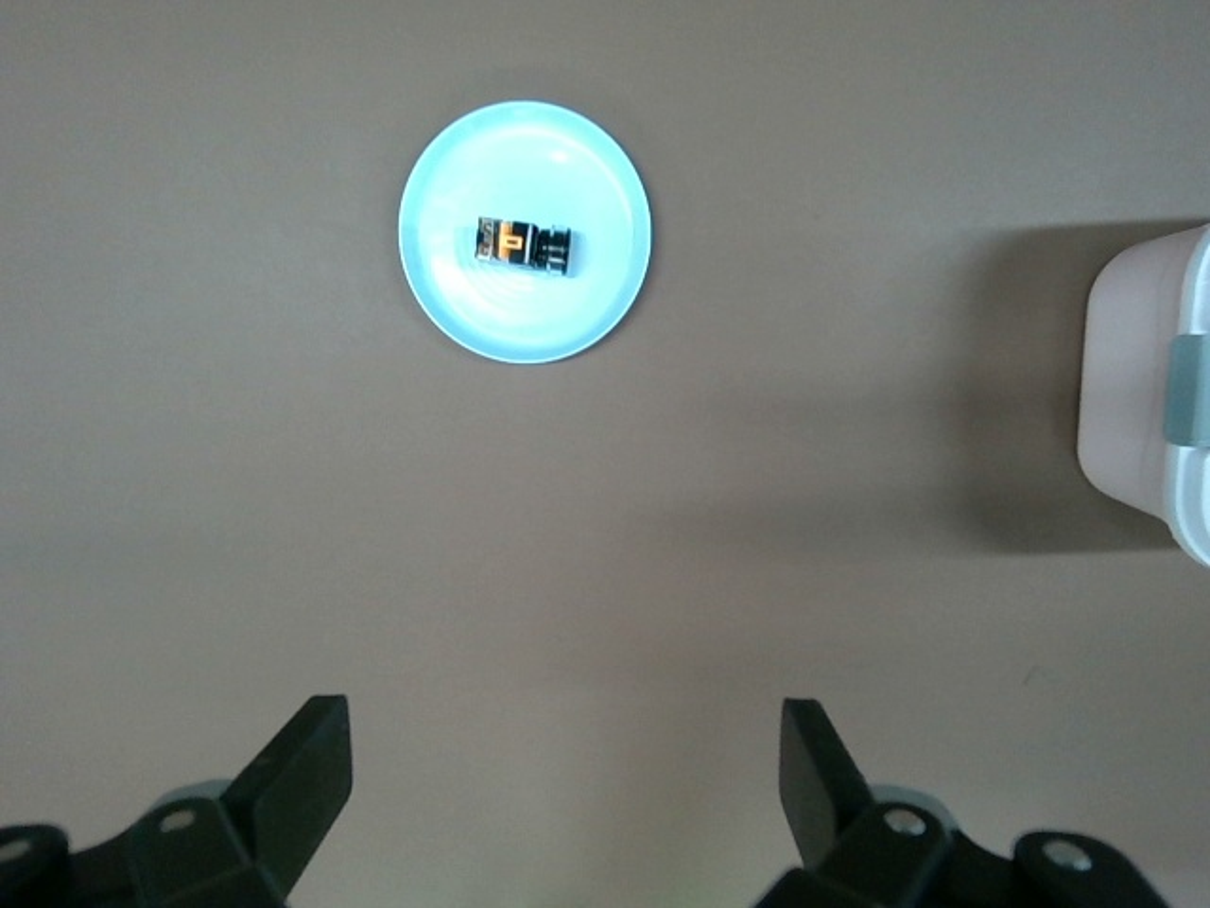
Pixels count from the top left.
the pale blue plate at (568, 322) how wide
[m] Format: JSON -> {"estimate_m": 0.185}
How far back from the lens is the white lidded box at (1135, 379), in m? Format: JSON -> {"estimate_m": 0.490}
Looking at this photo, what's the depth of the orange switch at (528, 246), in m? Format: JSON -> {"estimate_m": 0.519}
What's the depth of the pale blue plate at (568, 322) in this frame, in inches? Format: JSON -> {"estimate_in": 22.0}
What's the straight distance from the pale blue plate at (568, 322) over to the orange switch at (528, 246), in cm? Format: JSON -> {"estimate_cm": 6.6}
